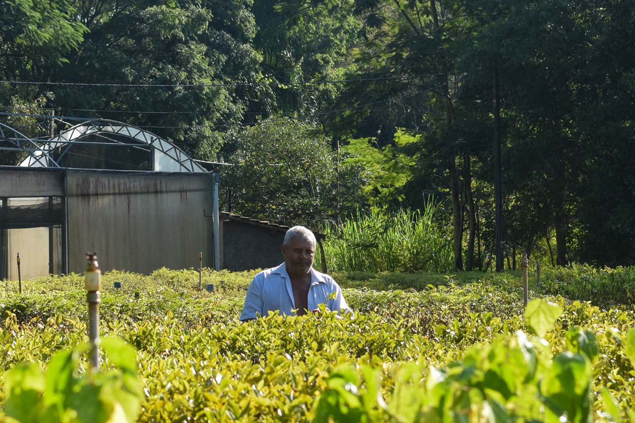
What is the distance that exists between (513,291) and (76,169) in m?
10.6

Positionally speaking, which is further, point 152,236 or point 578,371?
point 152,236

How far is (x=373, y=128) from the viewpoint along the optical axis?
37984 millimetres

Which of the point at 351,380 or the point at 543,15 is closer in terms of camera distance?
the point at 351,380

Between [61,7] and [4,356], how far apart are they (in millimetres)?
26664

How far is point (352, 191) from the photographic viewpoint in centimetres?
3106

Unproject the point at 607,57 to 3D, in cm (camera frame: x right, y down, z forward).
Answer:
(584, -308, 2310)

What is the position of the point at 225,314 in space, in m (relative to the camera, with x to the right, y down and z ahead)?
(-0.87, 0.98, 10.66)

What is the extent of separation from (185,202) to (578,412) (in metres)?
21.0

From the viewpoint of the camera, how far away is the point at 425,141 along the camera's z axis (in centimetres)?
2707

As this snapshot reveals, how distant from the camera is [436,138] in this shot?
26.4 metres

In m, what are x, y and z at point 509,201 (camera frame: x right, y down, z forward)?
(4.60, -0.23, 27.25)

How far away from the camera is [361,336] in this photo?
639 cm

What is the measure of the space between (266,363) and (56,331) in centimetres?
268

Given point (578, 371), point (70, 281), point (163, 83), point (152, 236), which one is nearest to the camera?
point (578, 371)

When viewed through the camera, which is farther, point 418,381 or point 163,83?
point 163,83

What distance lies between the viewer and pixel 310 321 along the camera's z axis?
6.69 meters

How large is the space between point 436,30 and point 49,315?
19.0 m

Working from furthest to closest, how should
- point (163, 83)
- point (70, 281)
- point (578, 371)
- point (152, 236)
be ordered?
point (163, 83), point (152, 236), point (70, 281), point (578, 371)

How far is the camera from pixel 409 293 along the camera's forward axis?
496 inches

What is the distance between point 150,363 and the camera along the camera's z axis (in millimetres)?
5329

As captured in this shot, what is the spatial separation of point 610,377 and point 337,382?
3.26 m

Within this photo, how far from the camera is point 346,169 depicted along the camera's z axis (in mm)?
31327
